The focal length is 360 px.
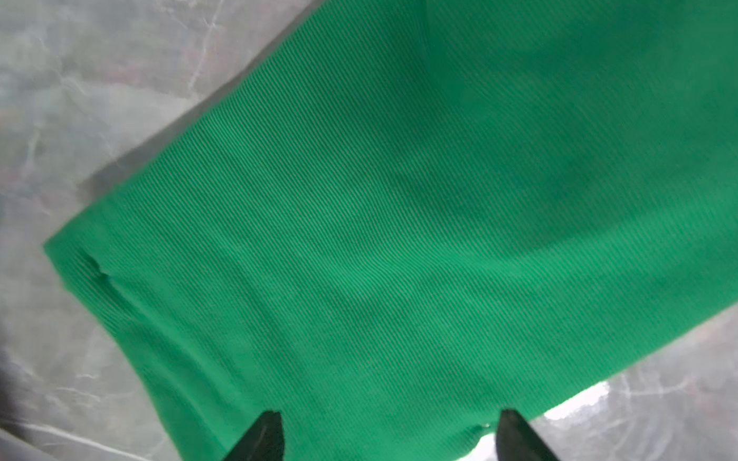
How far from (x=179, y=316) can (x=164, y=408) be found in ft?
0.169

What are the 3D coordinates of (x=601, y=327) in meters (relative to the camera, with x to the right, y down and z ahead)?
(0.093, 0.036, 0.140)

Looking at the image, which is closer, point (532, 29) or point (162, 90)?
point (532, 29)

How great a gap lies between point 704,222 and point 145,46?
24.5 cm

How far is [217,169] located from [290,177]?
0.036 meters

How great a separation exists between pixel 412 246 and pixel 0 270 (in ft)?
0.785

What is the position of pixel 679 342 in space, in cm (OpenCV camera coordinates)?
(12.6, 4.3, 14.2)

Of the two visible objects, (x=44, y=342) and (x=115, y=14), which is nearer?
(x=115, y=14)

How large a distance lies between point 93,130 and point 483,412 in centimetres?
22.8

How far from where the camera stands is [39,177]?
0.195 metres

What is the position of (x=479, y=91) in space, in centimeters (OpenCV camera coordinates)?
(4.3, -5.0, 13.6)

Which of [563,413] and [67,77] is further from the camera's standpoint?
[67,77]

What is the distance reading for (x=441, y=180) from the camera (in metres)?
0.142

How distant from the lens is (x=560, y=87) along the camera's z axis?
0.129 metres

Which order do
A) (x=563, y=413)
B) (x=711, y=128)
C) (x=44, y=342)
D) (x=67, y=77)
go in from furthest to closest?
(x=44, y=342)
(x=67, y=77)
(x=563, y=413)
(x=711, y=128)

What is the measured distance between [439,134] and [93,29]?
177 mm

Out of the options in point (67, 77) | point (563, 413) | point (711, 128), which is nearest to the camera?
point (711, 128)

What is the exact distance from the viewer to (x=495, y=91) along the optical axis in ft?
0.440

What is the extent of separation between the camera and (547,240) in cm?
13.3

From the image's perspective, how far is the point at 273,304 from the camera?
0.163 metres

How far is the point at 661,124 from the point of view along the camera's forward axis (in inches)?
4.91

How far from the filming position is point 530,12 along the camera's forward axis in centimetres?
12.8

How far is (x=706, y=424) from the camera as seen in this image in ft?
0.473
